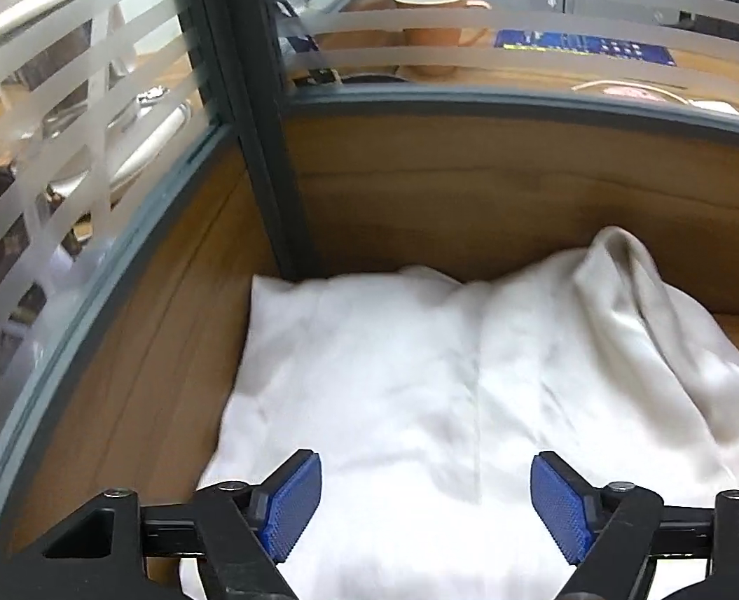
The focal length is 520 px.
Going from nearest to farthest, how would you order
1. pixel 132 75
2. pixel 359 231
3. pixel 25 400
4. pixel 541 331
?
pixel 25 400
pixel 132 75
pixel 541 331
pixel 359 231

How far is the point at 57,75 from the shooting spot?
17.2 cm

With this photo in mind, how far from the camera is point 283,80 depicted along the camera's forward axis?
0.897ft

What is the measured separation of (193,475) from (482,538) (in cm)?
14.7

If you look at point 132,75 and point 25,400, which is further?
point 132,75

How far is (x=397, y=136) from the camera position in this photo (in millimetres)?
276

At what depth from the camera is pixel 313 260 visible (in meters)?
0.353

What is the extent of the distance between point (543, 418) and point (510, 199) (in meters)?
0.123

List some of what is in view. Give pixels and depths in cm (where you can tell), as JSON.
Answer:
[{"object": "white cloth", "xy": [417, 374], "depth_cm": 26.4}, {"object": "dark post", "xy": [249, 80], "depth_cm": 27.2}, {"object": "striped frosted glass", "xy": [557, 52]}]

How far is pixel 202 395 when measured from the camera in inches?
10.22

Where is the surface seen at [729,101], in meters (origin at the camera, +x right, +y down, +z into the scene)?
(0.188, -0.112, 0.217)

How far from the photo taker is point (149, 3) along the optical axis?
212 millimetres

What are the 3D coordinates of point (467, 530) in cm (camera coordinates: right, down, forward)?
(4.2, 10.2, 21.2)

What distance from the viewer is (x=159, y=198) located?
22.8 cm

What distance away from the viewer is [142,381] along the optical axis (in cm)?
21.4

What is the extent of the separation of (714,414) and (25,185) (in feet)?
1.081

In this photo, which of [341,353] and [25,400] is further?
[341,353]

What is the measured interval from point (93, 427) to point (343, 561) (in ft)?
0.397
